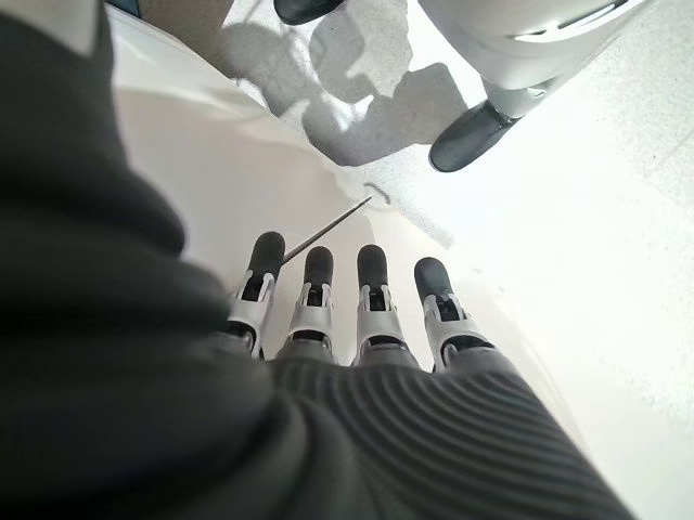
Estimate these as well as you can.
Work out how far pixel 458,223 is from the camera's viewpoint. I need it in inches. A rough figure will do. About 21 inches.
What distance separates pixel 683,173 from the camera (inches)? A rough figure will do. About 18 inches.
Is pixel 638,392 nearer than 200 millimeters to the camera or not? No.
